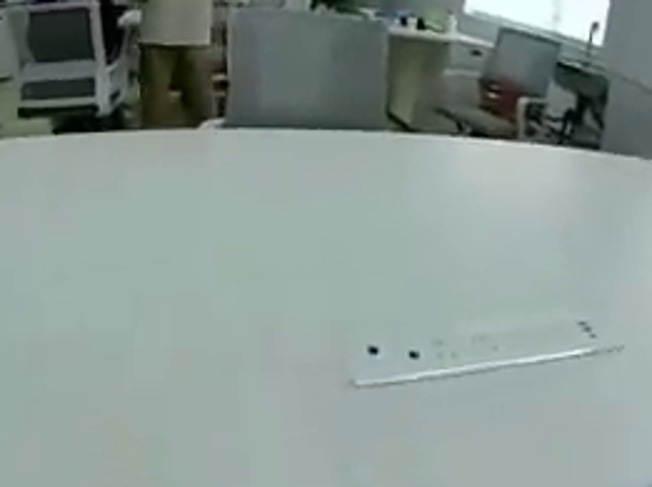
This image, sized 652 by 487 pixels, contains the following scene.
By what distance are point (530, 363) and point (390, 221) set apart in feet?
0.861

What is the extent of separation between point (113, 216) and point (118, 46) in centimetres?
214.0

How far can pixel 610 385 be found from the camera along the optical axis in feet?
1.308

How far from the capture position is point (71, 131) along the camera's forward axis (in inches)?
91.08

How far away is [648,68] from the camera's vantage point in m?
2.444

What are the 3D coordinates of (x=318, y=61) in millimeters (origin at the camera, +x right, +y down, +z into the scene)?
(-16, -564, 1566)

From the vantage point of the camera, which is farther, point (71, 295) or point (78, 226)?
point (78, 226)

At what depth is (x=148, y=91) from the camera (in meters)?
2.540

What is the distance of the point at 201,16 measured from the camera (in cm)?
244.0

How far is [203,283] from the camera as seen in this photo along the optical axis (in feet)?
1.529

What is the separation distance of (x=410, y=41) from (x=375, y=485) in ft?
10.809

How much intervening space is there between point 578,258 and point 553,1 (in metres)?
3.407

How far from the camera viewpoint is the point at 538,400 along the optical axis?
37.7cm

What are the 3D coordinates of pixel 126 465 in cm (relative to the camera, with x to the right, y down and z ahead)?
(-12.0, 13.5, 28.5)

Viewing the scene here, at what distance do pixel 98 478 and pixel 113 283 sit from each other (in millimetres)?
214

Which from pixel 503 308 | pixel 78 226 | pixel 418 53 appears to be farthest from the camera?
pixel 418 53

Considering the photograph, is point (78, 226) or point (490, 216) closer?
point (78, 226)

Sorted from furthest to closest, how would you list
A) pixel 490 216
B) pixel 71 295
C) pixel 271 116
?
pixel 271 116 → pixel 490 216 → pixel 71 295

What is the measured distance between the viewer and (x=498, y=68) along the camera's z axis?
2.930 metres

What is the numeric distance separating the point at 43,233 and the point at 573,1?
11.804ft

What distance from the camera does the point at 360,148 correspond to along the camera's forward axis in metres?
0.855

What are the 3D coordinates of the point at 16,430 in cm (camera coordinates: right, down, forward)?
(-20.3, 12.2, 28.9)

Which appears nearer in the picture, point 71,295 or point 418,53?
point 71,295
